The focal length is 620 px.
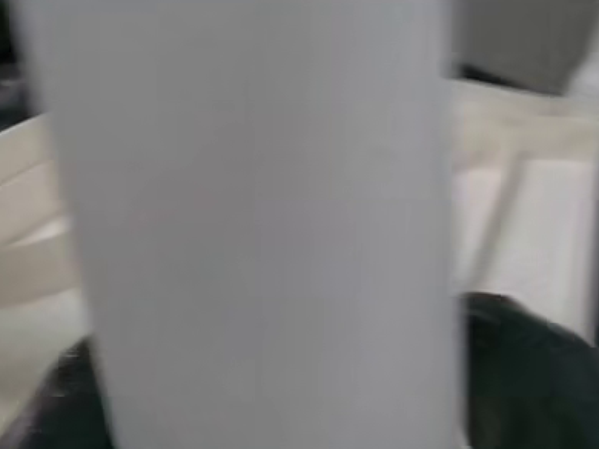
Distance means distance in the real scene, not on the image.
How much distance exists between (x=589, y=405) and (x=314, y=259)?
0.108ft

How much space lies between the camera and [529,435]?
0.221ft

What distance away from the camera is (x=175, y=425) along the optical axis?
0.197ft

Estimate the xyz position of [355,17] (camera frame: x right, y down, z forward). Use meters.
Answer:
(0.005, -0.018, 0.057)

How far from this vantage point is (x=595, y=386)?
2.63 inches

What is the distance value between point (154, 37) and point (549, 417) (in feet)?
0.179

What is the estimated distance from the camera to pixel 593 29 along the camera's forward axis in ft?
1.377

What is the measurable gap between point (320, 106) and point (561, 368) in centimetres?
4.0

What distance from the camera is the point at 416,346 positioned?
61mm

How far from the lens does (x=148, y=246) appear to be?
2.29 inches

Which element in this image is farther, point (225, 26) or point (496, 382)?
point (496, 382)

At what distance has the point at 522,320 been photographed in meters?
0.079

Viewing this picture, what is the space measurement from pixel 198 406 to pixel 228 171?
0.075 feet

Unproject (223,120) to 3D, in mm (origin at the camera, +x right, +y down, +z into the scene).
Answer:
(-7, -9, 55)

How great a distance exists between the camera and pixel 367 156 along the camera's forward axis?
5.8 centimetres

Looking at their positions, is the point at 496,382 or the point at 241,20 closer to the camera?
the point at 241,20

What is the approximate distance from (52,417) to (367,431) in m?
0.033

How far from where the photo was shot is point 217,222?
57 mm

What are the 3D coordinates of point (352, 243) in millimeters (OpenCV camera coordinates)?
(5, 2, 58)
